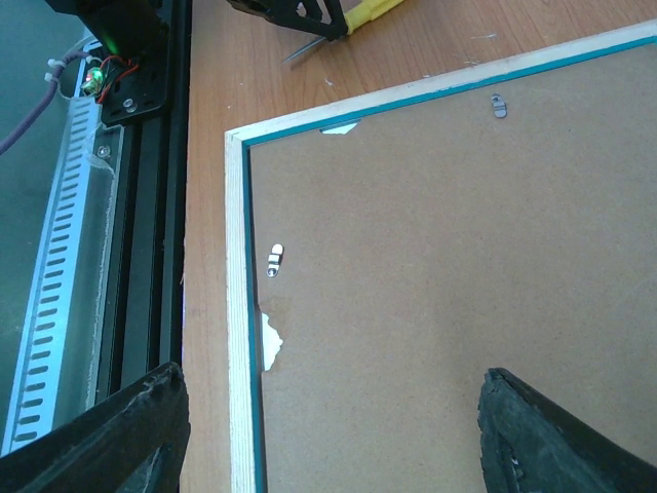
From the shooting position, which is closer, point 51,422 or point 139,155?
point 51,422

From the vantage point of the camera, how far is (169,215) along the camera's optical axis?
0.329 meters

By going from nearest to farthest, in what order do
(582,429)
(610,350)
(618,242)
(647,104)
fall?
(582,429) < (610,350) < (618,242) < (647,104)

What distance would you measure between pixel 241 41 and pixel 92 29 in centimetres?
13.6

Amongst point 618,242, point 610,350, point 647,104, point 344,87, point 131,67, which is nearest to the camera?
point 610,350

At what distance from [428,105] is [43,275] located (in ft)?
1.132

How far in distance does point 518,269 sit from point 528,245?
17 mm

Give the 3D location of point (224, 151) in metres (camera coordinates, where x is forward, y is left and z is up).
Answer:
(0.344, 0.089, 0.080)

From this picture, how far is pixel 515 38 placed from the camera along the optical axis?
32.3 centimetres

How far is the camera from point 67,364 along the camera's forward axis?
0.293 metres

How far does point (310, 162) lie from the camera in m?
0.318

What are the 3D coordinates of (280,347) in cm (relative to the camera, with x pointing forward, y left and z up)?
(26.4, 3.1, -6.8)

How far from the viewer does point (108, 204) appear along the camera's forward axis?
0.347m

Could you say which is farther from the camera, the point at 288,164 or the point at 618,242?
the point at 288,164

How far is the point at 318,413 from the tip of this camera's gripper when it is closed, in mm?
163

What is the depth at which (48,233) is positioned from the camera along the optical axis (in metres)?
0.350

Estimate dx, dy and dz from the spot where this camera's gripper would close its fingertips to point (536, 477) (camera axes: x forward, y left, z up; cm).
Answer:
(-2.1, -3.8, -1.1)

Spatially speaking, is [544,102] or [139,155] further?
[139,155]

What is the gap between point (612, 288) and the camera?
0.767 ft

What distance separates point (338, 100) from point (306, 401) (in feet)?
0.778

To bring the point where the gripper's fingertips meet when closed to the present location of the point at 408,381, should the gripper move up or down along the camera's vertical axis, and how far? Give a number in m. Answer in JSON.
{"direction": "down", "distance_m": 0.049}

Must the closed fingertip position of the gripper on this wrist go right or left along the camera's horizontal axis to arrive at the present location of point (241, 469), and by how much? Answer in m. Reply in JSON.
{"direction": "left", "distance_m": 0.052}

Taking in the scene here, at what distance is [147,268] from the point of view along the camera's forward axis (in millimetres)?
312

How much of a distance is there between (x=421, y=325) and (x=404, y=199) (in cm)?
9.0

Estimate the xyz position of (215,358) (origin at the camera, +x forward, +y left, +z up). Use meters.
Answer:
(0.272, 0.077, -0.078)

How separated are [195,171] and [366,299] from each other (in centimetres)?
18.7

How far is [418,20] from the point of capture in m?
0.355
